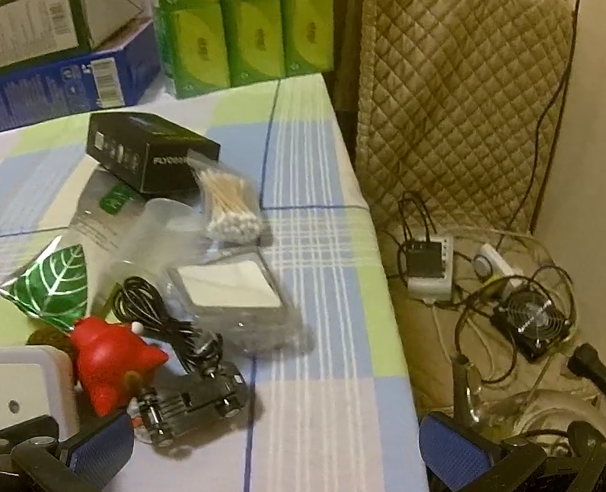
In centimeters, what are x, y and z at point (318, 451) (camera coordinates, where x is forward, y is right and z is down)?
(22.2, 1.0, 11.0)

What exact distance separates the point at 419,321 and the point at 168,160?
48.5 cm

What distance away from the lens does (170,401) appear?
8.69 inches

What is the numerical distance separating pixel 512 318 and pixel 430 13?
0.516 meters

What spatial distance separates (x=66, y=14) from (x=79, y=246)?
394mm

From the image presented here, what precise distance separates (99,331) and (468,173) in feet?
2.453

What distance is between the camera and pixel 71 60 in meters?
0.521

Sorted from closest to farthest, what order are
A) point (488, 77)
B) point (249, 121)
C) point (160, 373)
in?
point (160, 373)
point (249, 121)
point (488, 77)

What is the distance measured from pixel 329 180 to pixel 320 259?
0.110 m

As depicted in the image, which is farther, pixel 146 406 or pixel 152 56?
pixel 152 56

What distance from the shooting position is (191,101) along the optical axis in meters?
0.582

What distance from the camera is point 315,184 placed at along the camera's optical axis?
0.419m

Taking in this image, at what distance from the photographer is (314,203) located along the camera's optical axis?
39.6cm

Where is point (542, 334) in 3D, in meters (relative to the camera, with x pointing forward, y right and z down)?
(0.639, 0.394, 0.131)

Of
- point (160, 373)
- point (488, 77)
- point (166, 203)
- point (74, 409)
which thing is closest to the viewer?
point (74, 409)

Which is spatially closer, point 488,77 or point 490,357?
point 490,357

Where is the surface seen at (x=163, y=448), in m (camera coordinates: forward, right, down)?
(0.221, -0.078, 0.112)

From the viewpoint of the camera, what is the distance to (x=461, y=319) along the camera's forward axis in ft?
2.268

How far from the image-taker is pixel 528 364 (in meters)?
0.625

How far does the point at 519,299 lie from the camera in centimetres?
69.4

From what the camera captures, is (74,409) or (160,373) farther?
(160,373)

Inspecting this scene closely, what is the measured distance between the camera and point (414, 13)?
25.10 inches

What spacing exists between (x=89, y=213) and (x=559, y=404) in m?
0.489
